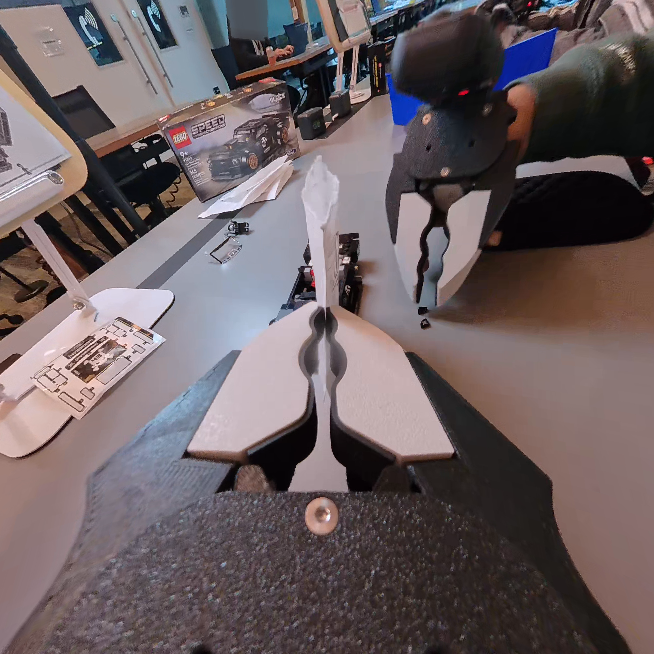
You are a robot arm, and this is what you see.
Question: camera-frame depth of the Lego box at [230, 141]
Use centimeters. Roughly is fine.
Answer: 57

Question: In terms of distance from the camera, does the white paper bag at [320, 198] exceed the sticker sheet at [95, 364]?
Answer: Nope.

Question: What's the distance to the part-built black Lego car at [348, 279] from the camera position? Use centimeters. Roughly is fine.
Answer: 28

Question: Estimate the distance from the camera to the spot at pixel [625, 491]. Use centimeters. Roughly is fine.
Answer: 15

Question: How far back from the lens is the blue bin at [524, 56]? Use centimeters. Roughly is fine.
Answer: 50

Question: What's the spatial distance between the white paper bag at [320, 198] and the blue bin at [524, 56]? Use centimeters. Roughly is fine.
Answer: 69

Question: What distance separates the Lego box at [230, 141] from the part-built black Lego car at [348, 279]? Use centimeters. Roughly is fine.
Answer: 49

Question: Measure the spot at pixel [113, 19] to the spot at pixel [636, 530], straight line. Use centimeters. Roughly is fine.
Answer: 622

